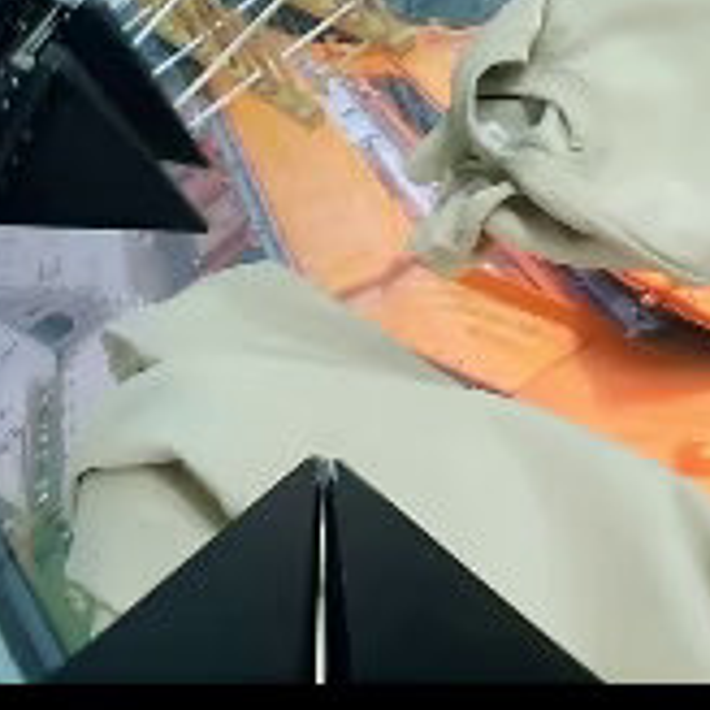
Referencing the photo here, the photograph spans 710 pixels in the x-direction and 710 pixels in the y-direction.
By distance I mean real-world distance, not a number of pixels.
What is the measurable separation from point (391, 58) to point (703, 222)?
0.39 metres

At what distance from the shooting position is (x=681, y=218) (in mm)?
593

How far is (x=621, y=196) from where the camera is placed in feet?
1.98

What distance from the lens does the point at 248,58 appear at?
974mm

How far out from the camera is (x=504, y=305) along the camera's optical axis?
65.1 centimetres

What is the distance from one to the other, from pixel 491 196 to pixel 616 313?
0.345ft

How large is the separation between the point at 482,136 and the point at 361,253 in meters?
0.13

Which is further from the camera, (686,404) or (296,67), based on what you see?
(296,67)

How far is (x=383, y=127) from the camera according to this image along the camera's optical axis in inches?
32.51

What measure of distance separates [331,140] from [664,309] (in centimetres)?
34.8

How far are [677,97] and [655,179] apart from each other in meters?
0.06

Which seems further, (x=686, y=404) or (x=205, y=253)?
(x=205, y=253)

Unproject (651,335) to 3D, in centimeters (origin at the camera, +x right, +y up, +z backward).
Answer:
(17.6, 1.1, -59.7)

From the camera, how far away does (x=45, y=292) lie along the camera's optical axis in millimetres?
843

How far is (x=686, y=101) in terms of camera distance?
61.4 cm

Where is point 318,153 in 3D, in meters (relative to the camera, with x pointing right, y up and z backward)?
(-0.031, 0.169, -0.835)

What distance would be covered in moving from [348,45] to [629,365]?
47.6 cm

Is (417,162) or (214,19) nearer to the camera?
(417,162)

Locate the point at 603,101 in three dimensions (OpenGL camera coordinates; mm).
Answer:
(156, 159, -634)

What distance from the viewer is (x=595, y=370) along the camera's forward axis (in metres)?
0.59

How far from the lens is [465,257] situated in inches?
25.64
